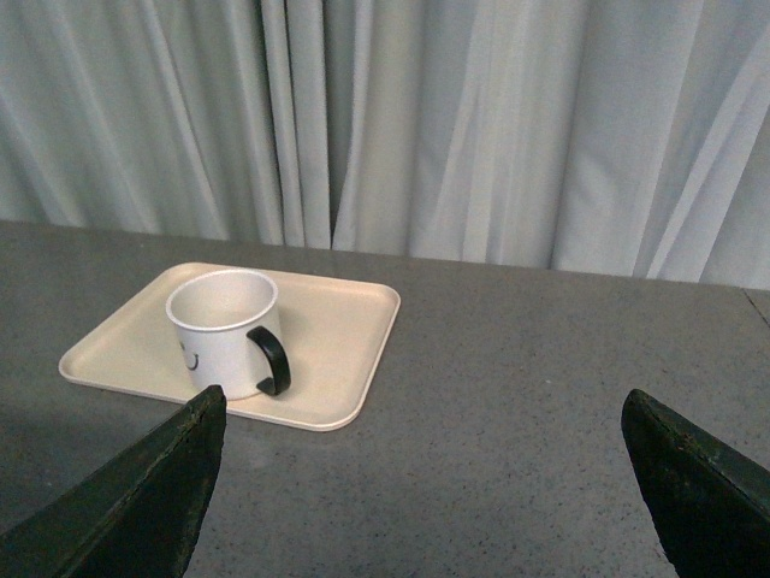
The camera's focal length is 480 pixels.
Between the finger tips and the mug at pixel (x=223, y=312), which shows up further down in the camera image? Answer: the finger tips
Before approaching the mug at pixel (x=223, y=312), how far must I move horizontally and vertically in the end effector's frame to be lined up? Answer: left 164 mm and down 174 mm
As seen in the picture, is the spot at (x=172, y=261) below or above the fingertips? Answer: above
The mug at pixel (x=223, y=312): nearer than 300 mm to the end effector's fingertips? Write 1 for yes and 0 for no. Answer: 0
